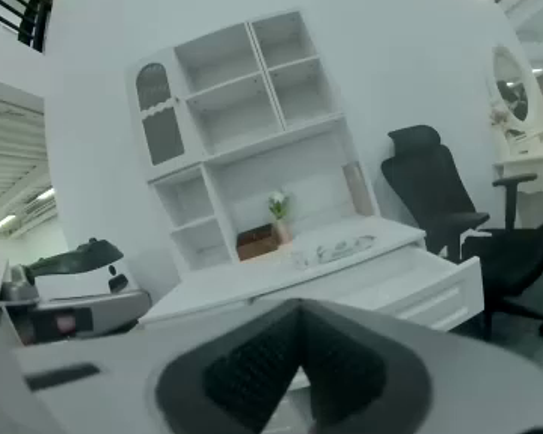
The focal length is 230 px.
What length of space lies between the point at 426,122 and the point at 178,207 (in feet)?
4.958

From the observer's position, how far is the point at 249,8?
106.4 centimetres

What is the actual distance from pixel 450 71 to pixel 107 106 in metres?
2.216

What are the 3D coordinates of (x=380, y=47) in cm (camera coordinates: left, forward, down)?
(-63.4, 104.7, -102.7)

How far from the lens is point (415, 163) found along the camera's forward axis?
1.035m

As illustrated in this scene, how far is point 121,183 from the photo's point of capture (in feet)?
4.127

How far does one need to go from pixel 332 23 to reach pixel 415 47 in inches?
22.21

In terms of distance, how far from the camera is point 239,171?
1.211 m

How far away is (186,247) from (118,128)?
2.713 ft

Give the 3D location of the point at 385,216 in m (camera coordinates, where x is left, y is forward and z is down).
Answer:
(-0.636, 1.179, 0.006)

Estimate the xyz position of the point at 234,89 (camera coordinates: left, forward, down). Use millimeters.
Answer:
(197, 1019, -615)

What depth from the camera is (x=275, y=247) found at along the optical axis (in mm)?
1085

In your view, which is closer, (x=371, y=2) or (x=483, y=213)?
(x=483, y=213)

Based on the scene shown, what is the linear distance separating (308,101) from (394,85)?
21.28 inches

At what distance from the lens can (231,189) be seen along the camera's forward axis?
1.225 metres

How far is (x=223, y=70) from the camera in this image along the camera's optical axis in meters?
1.156

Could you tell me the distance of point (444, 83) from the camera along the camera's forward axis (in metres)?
1.037

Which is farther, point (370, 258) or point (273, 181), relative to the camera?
point (273, 181)

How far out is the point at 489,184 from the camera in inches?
42.99

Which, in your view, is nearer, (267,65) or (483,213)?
(483,213)

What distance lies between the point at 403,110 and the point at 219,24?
4.009ft
